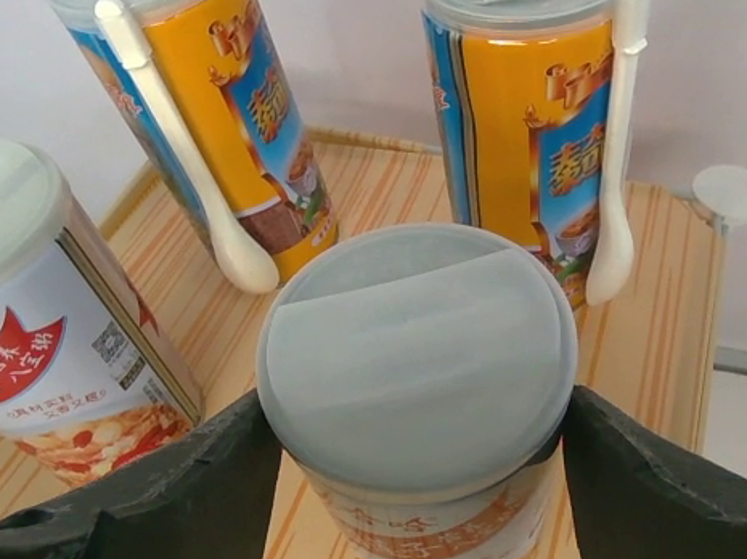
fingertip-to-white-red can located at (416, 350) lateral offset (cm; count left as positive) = +0.1
